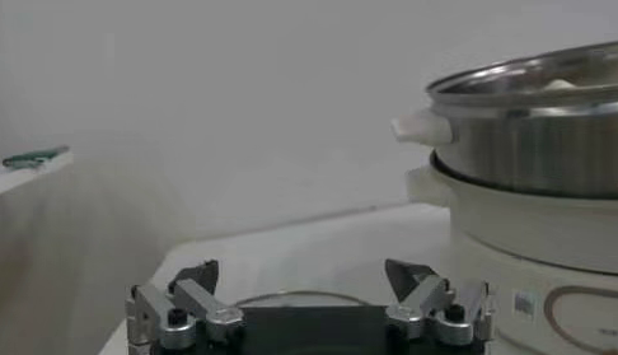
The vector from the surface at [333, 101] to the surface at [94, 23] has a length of 402 millimetres.
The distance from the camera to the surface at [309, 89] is 669 millimetres.
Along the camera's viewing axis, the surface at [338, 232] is 656 millimetres out.
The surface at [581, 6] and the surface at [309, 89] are 424 millimetres apart.
